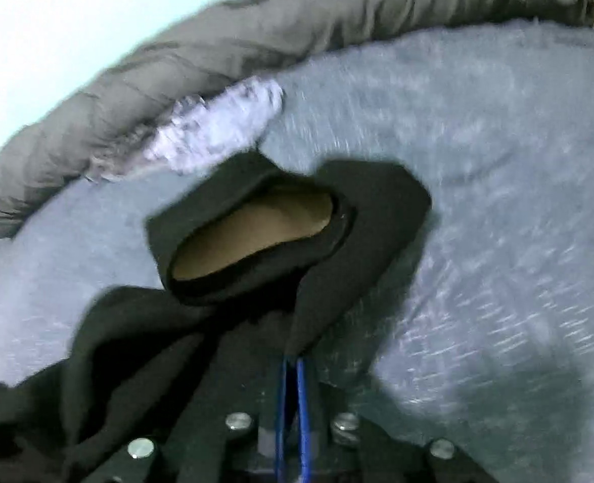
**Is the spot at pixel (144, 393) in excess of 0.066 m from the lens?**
yes

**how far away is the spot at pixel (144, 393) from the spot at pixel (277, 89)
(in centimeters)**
The estimated distance from the spot at pixel (144, 393) to the spot at pixel (277, 89) is 43.8 cm.

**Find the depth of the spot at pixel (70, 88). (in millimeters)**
The camera is separated from the spot at pixel (70, 88) by 699 mm.

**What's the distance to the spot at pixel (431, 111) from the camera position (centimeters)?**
The estimated depth of the spot at pixel (431, 111) from the camera is 27.9 cm.

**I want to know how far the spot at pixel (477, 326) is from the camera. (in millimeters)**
In camera coordinates, the spot at pixel (477, 326) has a depth of 138 mm.

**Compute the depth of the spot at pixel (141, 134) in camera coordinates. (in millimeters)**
The distance from the camera to the spot at pixel (141, 134) is 518 mm.

